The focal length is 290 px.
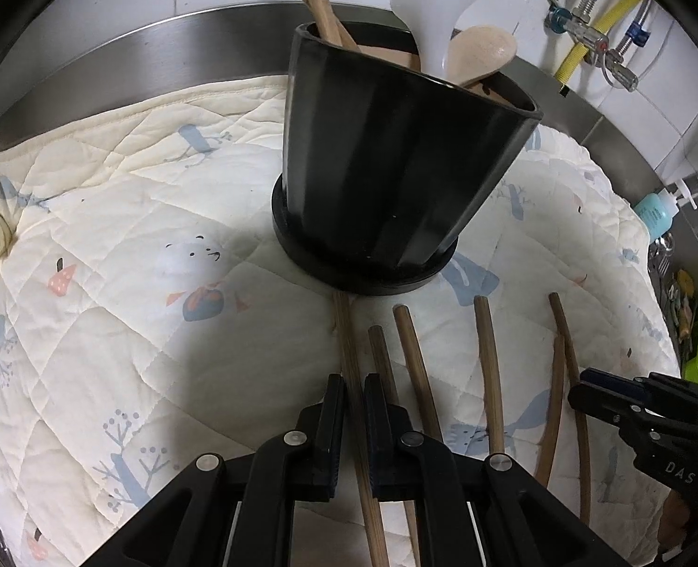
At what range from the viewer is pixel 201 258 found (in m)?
0.14

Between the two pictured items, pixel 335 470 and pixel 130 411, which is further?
pixel 130 411

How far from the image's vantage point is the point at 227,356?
121 mm

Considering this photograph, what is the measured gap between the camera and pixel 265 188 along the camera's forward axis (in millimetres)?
174

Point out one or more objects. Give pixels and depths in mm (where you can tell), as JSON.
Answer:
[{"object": "teal bottle", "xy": [655, 213]}, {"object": "quilted cloth", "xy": [119, 215], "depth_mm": 145}, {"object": "black utensil holder", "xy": [401, 179], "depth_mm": 91}, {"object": "yellow hose", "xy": [574, 59]}, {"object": "white spatula", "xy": [428, 19]}, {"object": "wooden spoon", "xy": [485, 52]}]

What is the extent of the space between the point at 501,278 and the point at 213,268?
7.00 inches

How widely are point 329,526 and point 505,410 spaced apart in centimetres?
10.9

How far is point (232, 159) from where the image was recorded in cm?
18.3

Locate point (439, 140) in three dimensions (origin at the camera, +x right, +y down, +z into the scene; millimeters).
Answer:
(26, -43, 76)

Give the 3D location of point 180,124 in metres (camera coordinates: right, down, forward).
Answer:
(-0.125, -0.121, 0.165)

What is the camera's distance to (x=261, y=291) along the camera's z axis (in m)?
0.14

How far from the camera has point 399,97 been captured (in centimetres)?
6.6

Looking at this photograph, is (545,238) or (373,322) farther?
(545,238)

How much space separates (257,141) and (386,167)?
0.506ft

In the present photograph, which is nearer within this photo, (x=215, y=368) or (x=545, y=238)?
(x=215, y=368)

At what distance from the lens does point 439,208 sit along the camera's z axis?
0.10 m

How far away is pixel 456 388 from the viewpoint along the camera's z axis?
133 millimetres

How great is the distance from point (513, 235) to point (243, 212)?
19.8 centimetres
